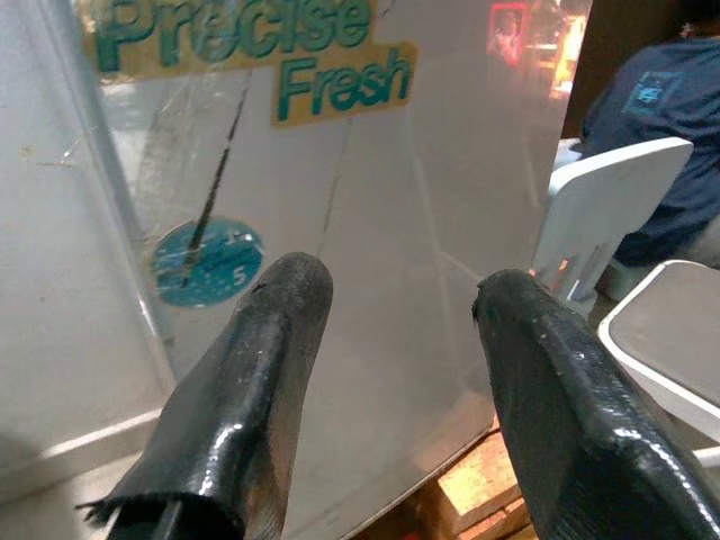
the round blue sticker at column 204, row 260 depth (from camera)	28.8 cm.
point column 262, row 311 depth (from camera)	7.2 cm.
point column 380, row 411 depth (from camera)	49.7 cm.
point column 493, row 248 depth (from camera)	48.2 cm.
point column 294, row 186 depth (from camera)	29.8 cm.
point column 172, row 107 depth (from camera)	23.7 cm.
